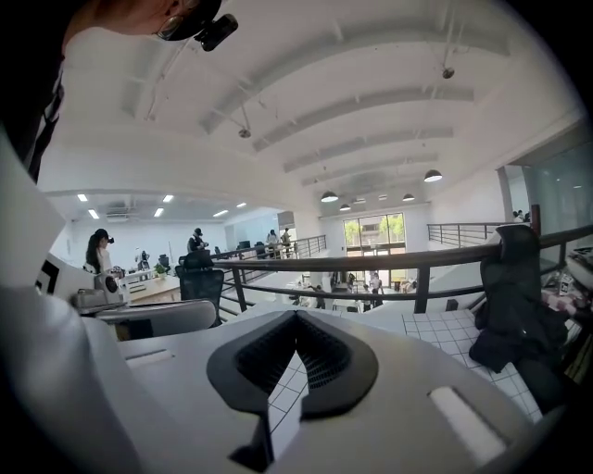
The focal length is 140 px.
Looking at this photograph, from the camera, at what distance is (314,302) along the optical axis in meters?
5.410

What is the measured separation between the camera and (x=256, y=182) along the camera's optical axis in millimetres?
3510

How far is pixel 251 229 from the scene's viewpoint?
5.514m

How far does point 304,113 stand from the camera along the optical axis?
238.2 cm

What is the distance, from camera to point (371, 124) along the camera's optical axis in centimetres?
263.9

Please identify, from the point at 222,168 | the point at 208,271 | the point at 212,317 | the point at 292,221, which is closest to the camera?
the point at 212,317

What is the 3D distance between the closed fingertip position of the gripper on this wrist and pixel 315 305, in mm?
5917

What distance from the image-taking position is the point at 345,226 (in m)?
6.221

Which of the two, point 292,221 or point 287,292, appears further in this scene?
point 292,221

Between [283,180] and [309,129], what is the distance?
202.4 cm

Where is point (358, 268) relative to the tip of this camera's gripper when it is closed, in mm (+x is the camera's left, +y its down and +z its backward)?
(-332, 100, -596)

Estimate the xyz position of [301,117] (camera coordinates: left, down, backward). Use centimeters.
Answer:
(-9.9, -271.3, -249.0)

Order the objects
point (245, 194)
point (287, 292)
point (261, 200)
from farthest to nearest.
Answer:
point (261, 200)
point (245, 194)
point (287, 292)

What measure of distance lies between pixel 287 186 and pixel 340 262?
180.95 inches

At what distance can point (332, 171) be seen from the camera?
4973 mm

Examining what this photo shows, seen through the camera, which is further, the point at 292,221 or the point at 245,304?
the point at 292,221

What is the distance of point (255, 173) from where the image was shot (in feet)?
11.424

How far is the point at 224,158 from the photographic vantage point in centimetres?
267.7

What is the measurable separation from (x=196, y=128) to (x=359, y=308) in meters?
6.899

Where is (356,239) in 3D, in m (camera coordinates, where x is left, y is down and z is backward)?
(-2.672, -0.039, -6.035)

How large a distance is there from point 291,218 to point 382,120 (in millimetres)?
4281

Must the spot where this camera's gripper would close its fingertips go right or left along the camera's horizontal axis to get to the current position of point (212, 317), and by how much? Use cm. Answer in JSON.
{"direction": "left", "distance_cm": 6.9}

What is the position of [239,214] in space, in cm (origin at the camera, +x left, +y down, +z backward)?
(242.7, -109.3, -559.8)

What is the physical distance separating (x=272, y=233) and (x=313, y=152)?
10.434 ft

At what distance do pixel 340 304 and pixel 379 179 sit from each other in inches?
206.42

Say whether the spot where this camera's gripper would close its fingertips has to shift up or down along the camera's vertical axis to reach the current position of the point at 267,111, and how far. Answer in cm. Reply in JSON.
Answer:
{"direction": "up", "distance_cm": 263.9}
